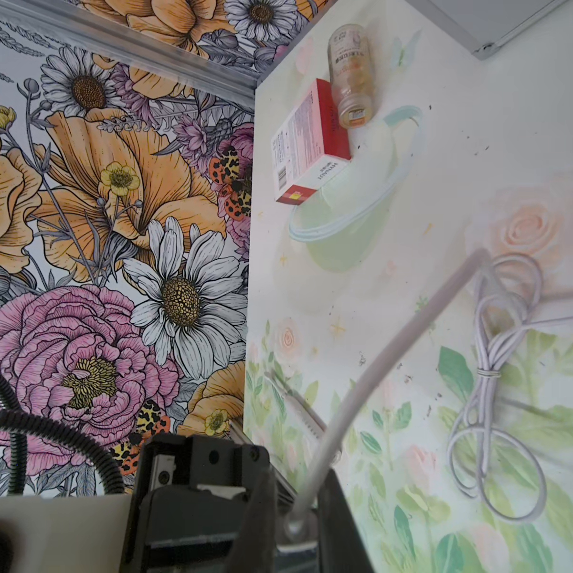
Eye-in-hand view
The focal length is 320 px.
> Up or down in the image to point at the red-white box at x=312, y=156? Reply in plain English.
Nudge it up.
> How far is the red-white box in front of your fingers, counting only the gripper's forward direction? Reply in plain English.
Looks like 39.7 centimetres.
> Where's the red-white box relative to the claw, left or right? Reply in plain English.
right
